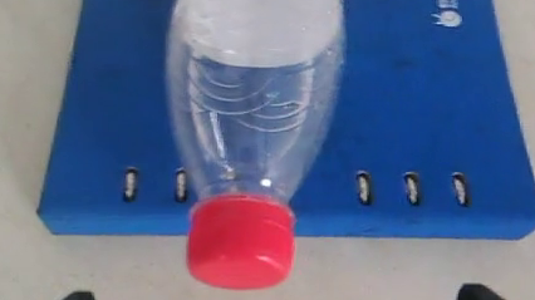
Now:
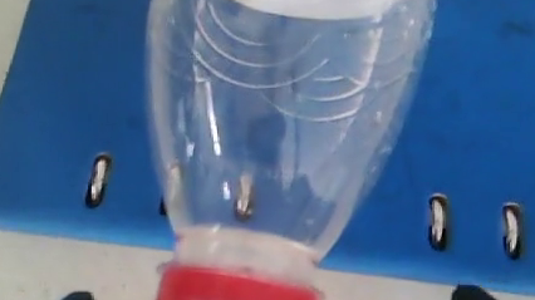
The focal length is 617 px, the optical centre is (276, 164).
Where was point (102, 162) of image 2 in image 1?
[131, 173]
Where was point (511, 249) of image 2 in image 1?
[413, 200]
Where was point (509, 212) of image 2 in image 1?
[409, 178]
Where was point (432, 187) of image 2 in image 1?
[357, 168]
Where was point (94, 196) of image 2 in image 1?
[129, 195]
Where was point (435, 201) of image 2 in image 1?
[360, 177]
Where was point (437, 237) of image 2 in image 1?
[364, 199]
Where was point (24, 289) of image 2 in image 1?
[77, 273]
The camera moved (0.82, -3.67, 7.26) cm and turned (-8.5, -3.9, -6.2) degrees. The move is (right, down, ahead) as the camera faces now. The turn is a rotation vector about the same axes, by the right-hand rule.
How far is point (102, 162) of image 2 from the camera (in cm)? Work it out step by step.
Same point in image 1: (131, 173)
Lens distortion: small
With the camera's turn undone = (131, 173) rotated by (8.5, 3.9, 6.2) degrees = (178, 68)
Parallax in y = 68 - 162 = -94 px
Pixels from centre = 68 - 164 = -96 px
Depth = (focal length · move down - pixels from centre · move ahead) / parallax = (617 · (-3.67) - (-96) · 7.26) / (-94) = (-2264.39 - (-696.96)) / (-94) = -1567.43 / (-94) = 16.7 cm
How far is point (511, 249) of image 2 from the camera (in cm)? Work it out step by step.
Same point in image 1: (413, 200)
Lens distortion: small
With the camera's turn undone = (413, 200) rotated by (8.5, 3.9, 6.2) degrees = (458, 125)
Parallax in y = 125 - 249 = -124 px
Pixels from centre = 125 - 164 = -39 px
Depth = (focal length · move down - pixels from centre · move ahead) / parallax = (617 · (-3.67) - (-39) · 7.26) / (-124) = (-2264.39 - (-283.14)) / (-124) = -1981.25 / (-124) = 16.0 cm
